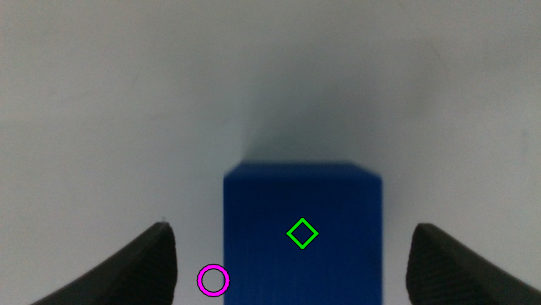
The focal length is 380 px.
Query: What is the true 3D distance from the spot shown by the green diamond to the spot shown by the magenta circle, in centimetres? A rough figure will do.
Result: 7 cm
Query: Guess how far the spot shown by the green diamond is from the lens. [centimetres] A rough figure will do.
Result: 11 cm
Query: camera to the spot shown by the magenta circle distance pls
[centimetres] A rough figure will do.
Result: 17 cm
